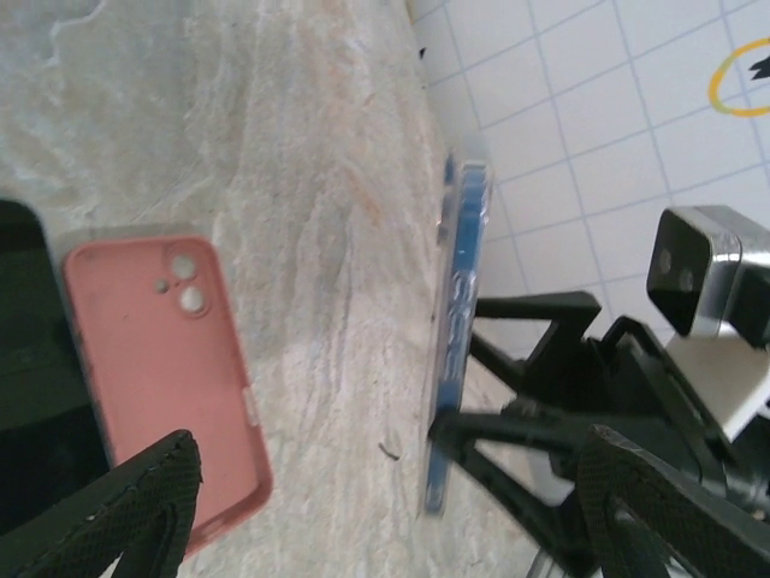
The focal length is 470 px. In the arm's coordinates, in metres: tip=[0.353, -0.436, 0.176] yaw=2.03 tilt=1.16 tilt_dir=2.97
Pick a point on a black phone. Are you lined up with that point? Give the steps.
Black phone: pixel (52, 446)
Going straight down, the gripper lands at: (68, 460)
Gap right in the image ~ -0.006 m
Gap up in the image ~ 0.005 m
Image right, in the arm's axes = (cos(yaw), sin(yaw)) = (cos(2.03), sin(2.03)) = (-0.443, 0.896)
Image up, in the arm's axes = (-sin(yaw), cos(yaw)) = (-0.896, -0.443)
Move = gap right * image right + gap up * image up = -0.006 * (-0.443, 0.896) + 0.005 * (-0.896, -0.443) = (-0.002, -0.008) m
Goal = tip + move = (0.353, -0.436) + (-0.002, -0.008) = (0.351, -0.444) m
Distance to move = sqrt((-0.002)**2 + (-0.008)**2) = 0.008 m
Lined up (within 0.02 m)? 0.008 < 0.02, so yes
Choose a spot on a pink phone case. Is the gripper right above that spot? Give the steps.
Pink phone case: pixel (153, 319)
Going straight down, the gripper lands at: (68, 460)
Gap right in the image ~ 0.027 m
Gap up in the image ~ 0.066 m
Image right, in the arm's axes = (cos(yaw), sin(yaw)) = (cos(2.03), sin(2.03)) = (-0.443, 0.896)
Image up, in the arm's axes = (-sin(yaw), cos(yaw)) = (-0.896, -0.443)
Move = gap right * image right + gap up * image up = 0.027 * (-0.443, 0.896) + 0.066 * (-0.896, -0.443) = (-0.071, -0.005) m
Goal = tip + move = (0.353, -0.436) + (-0.071, -0.005) = (0.282, -0.441) m
Distance to move = sqrt((-0.071)**2 + (-0.005)**2) = 0.071 m
Lined up (within 0.02 m)? 0.071 >= 0.02, so no
